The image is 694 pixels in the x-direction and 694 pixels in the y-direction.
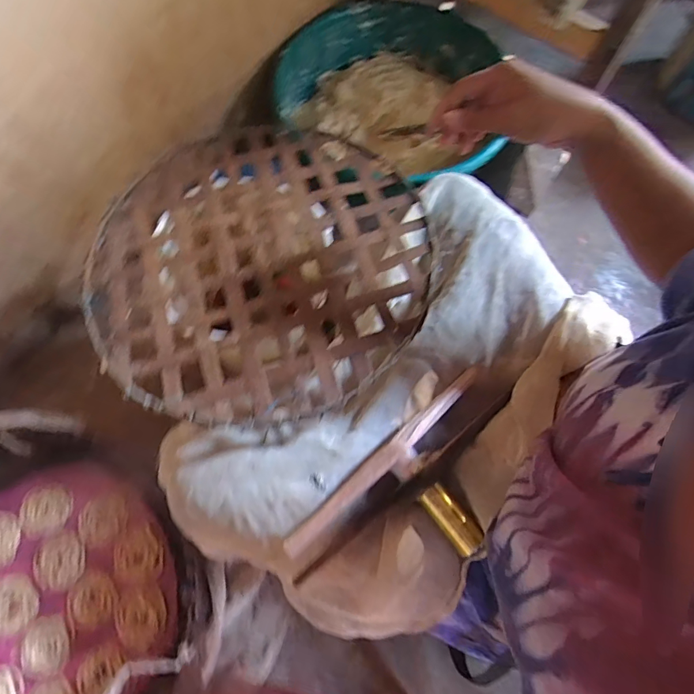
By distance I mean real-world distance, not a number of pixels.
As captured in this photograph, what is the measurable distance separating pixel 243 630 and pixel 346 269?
52.5 cm

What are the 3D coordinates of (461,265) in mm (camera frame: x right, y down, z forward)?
(154, -110, 572)

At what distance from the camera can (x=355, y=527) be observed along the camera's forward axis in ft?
1.397

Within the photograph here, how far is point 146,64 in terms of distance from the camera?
24.48 inches

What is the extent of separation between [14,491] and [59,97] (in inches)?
22.36

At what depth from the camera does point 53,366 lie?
0.734 meters

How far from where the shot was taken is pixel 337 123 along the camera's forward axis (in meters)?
0.787

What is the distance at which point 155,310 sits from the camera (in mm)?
506

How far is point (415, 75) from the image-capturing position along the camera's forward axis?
0.864 m

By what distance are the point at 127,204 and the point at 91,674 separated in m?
0.631

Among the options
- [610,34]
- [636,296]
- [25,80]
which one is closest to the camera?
[25,80]

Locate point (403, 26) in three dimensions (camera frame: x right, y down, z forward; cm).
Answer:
(11.4, -64.6, 85.6)

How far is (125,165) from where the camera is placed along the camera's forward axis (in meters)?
0.689

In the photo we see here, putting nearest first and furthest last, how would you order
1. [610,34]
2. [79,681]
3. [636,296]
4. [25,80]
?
[25,80], [79,681], [610,34], [636,296]

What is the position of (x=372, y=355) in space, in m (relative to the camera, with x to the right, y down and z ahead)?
(0.029, 0.009, 0.483)

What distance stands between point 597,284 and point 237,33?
780 millimetres

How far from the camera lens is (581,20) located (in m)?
0.687

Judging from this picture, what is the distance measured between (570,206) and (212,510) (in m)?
0.866

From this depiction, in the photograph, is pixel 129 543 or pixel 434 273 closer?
pixel 434 273

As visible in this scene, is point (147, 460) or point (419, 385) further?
point (147, 460)

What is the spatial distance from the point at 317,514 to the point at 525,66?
1.487 ft

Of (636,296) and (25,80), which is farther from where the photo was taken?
(636,296)

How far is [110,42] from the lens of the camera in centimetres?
57.0
